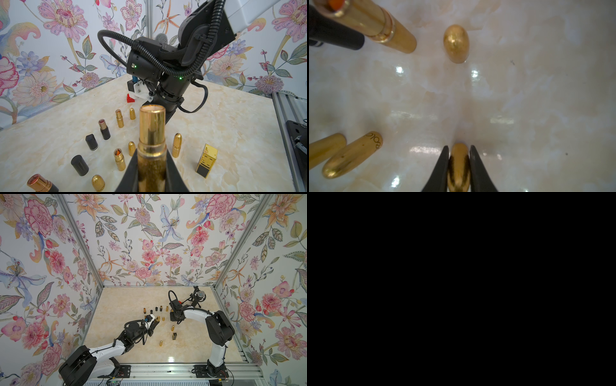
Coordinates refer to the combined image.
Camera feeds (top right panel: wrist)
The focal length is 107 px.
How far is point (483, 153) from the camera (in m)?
0.106
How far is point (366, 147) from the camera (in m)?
0.093
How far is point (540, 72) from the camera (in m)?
0.097
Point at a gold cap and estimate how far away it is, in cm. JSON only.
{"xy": [459, 165], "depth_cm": 7.5}
